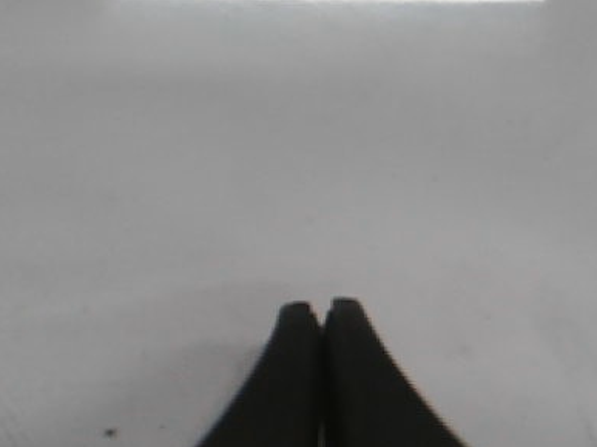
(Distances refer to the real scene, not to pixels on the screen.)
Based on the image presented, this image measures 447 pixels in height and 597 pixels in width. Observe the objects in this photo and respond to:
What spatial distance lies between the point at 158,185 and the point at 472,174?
0.062 metres

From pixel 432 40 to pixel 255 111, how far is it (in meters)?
0.039

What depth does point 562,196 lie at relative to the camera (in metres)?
0.148

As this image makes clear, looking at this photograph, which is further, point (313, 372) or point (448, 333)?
point (448, 333)

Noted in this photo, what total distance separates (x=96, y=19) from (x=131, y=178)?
1.30 inches

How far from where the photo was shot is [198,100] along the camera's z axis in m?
0.149

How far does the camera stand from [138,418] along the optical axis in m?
0.143

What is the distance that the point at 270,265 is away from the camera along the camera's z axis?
14.7 cm

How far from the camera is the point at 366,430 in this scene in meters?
0.080

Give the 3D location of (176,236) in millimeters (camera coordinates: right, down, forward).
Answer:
(-23, 2, 147)

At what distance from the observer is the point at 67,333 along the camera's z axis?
14.6 centimetres

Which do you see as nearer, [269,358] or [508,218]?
[269,358]

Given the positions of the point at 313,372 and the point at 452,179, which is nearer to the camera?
the point at 313,372

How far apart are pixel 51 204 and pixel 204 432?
0.052 m

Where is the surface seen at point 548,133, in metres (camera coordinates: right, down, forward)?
(0.050, -0.018, 0.149)

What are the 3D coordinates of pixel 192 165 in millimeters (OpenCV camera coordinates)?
(-21, -11, 148)

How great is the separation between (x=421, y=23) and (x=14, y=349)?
0.101 metres

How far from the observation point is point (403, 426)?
0.081 meters

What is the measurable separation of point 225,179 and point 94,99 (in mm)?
30

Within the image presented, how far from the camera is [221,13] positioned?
0.493 ft

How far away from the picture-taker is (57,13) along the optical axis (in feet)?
0.492
